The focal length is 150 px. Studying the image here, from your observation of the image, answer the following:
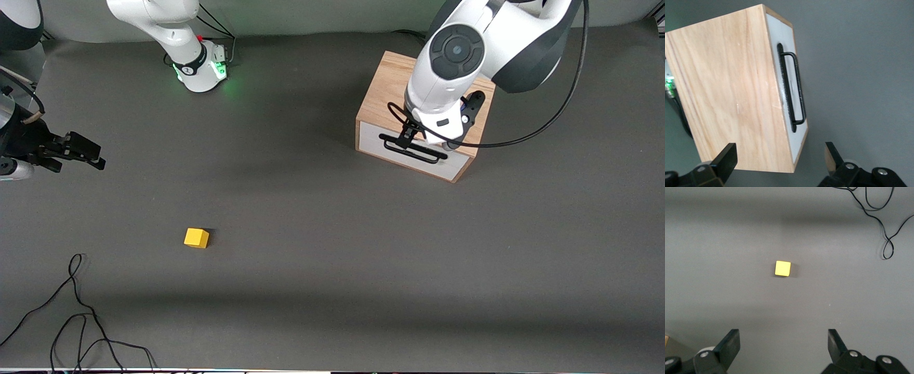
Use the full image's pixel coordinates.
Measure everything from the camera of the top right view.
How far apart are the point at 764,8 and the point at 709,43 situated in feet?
0.439

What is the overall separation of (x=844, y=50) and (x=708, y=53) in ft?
1.153

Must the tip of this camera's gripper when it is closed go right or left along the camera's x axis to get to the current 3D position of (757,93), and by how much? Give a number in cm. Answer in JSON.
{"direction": "left", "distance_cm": 5.6}

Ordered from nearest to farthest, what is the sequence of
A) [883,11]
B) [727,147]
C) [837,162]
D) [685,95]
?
[837,162] < [727,147] < [685,95] < [883,11]

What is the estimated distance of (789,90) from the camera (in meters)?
0.346

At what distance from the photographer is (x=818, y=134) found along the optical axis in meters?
0.524

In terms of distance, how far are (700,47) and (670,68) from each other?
0.344 feet

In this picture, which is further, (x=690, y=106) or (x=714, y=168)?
(x=690, y=106)

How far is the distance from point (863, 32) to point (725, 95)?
0.392 m

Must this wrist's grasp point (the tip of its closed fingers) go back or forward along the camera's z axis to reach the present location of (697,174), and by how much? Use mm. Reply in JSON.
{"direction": "back", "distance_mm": 65}

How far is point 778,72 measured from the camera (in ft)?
1.003

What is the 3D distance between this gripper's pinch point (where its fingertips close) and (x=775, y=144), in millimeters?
170

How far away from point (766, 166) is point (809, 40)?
0.365 metres

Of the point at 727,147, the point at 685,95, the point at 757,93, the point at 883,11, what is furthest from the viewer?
the point at 883,11

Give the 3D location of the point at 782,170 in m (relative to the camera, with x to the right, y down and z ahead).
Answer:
(-0.019, 0.171, 0.343)

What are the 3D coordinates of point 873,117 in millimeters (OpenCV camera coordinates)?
(256, 69, 462)

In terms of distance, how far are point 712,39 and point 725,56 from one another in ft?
0.141

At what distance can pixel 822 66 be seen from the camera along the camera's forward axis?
46.2cm

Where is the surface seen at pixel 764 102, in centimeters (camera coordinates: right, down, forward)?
(-5.3, 1.6, 30.6)

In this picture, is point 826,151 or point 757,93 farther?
point 757,93

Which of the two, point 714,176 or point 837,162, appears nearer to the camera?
point 714,176

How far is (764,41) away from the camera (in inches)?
10.76

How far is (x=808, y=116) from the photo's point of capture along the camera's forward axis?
51.7 cm

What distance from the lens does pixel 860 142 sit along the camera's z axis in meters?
0.493

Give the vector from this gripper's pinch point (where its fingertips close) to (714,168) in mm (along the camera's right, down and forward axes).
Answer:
(-47, -7, -51)

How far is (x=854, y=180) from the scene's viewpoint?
0.093m

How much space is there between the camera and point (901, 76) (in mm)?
415
